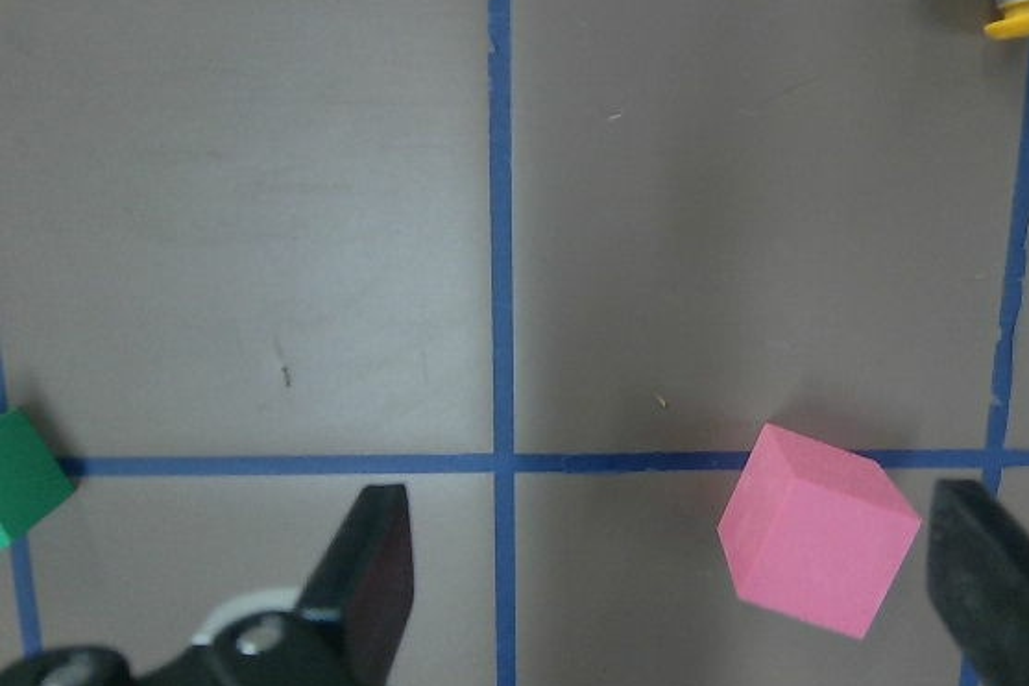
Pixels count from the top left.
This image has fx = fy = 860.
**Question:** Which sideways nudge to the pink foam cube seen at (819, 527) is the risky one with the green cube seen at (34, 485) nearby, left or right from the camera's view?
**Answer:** left

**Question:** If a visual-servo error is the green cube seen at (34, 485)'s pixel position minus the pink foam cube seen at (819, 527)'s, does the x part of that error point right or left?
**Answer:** left

